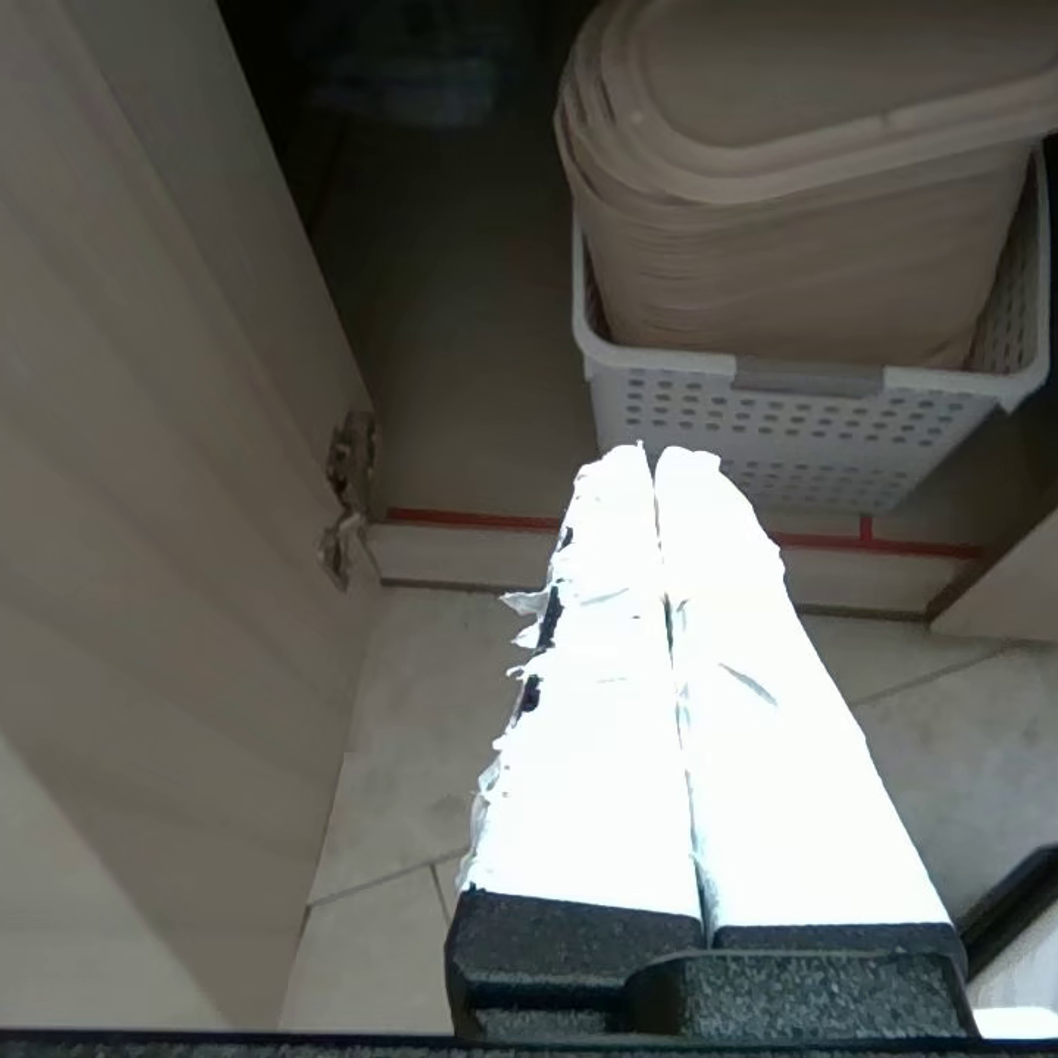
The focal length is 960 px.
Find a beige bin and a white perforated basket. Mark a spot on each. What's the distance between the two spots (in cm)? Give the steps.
Beige bin: pixel (801, 134), depth ≈ 41.2 cm
White perforated basket: pixel (828, 435), depth ≈ 58.1 cm
Offset in the image plane ≈ 12.6 cm
Depth offset = 58.1 - 41.2 = 16.9 cm
Distance = sqrt(offset in the image plane^2 + depth offset^2) = sqrt(12.6^2 + 16.9^2) = 21.1 cm
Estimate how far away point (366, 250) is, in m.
0.80
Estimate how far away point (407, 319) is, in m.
0.77
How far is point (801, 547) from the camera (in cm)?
65.7
